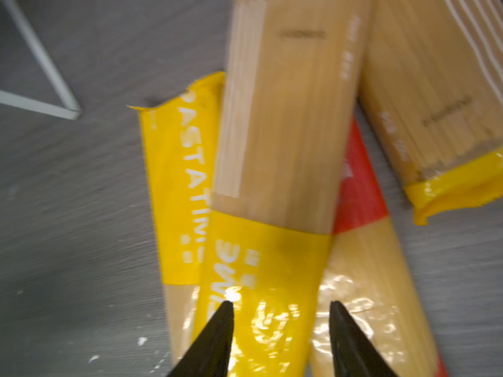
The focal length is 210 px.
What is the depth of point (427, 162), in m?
0.13
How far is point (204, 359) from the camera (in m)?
0.06
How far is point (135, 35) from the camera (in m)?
0.21
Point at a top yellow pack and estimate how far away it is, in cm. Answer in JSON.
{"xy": [455, 97], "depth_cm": 11.9}
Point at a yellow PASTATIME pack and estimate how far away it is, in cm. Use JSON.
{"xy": [264, 263], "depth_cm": 12.6}
